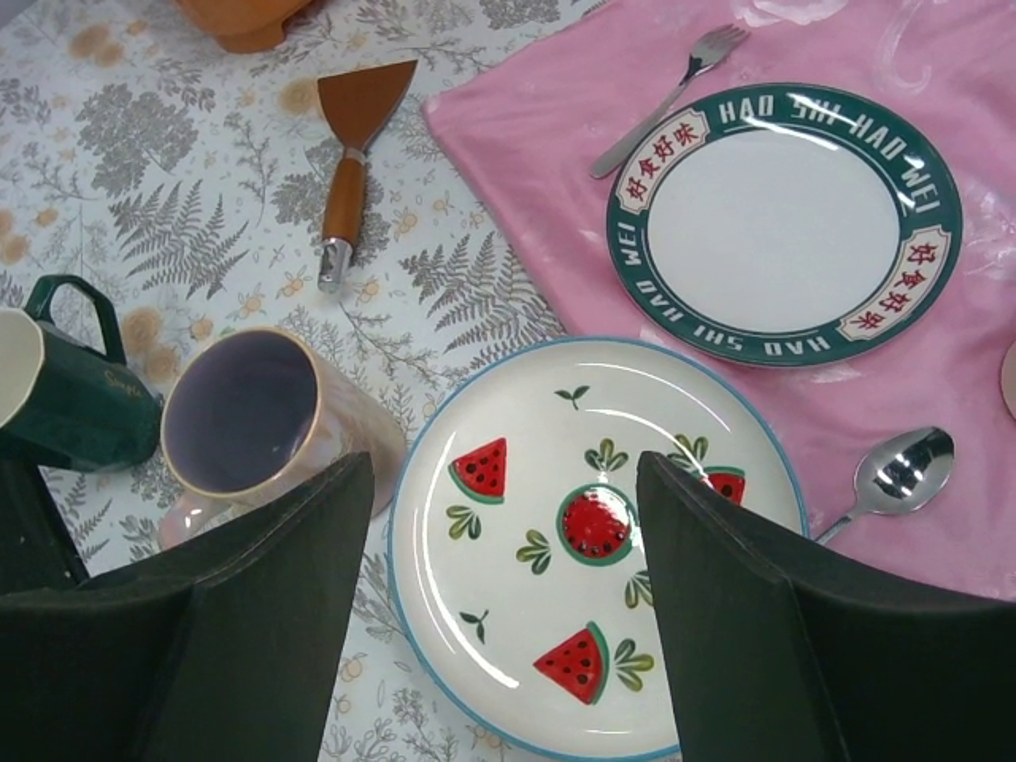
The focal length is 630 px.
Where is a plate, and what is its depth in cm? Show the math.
Pixel: (524, 588)
Edges: (475, 718), (683, 359)
Size in pixels = √((683 − 475)² + (718 − 359)²) = 415 px
True size ≈ 20.3 cm
Depth = focal length × true size ÷ size in pixels = 630 × 20.3 ÷ 415 = 30.8 cm
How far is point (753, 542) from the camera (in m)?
0.09
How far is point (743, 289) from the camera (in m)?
0.38
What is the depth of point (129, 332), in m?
0.48
